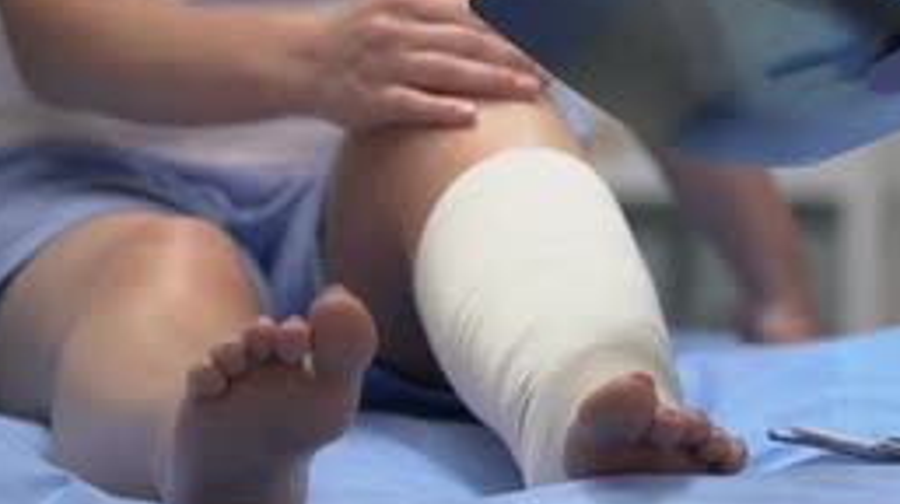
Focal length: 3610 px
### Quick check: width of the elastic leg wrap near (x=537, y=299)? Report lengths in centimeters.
11.2 cm

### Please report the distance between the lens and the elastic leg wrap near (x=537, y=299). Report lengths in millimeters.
1739 mm

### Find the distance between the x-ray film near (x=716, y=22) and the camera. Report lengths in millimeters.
1682 mm

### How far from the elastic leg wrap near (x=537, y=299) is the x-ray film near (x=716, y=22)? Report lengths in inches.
6.6 in

